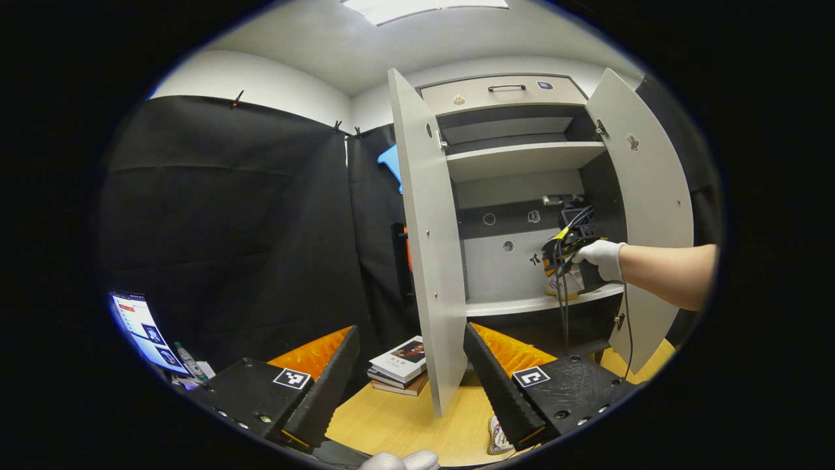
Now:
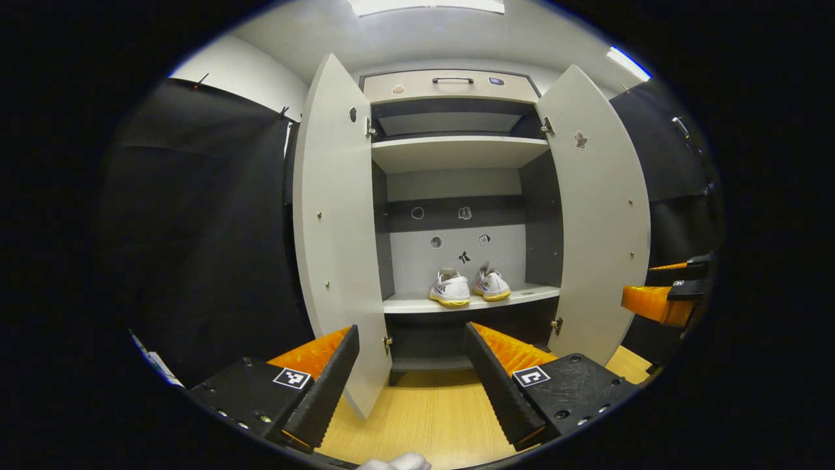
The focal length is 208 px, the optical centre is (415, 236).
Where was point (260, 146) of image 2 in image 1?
[318, 162]
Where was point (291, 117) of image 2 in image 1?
[346, 131]
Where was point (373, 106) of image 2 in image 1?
[438, 118]
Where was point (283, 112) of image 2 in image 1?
[337, 126]
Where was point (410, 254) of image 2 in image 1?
[485, 259]
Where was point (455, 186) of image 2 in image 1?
[523, 190]
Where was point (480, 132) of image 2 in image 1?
[537, 134]
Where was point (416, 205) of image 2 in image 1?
[489, 212]
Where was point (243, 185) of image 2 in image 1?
[308, 201]
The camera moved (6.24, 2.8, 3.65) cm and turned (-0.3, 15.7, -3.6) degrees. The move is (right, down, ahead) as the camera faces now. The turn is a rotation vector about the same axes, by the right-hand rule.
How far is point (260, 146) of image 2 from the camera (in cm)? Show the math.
Match in image 1: (318, 162)
Lens distortion: too large to triangulate
Estimated depth ≈ 71.7 cm
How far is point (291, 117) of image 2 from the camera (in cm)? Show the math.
Match in image 1: (346, 131)
Lens distortion: too large to triangulate
Estimated depth ≈ 90.9 cm
